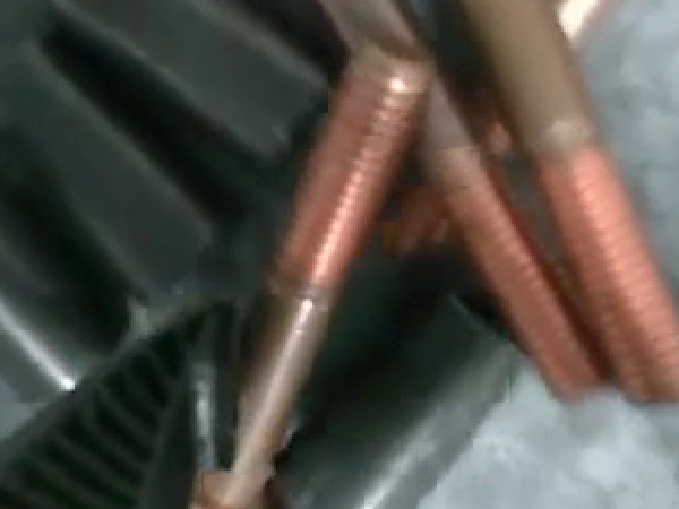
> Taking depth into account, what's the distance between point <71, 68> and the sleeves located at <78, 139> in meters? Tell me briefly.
About 0.009 m.
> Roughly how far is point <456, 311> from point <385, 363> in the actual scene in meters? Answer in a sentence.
My estimate is 0.012 m.
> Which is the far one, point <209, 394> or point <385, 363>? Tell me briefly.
Point <385, 363>, by depth.
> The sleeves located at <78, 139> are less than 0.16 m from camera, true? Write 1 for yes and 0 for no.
1
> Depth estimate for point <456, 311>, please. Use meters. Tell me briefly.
Estimated at 0.129 m.
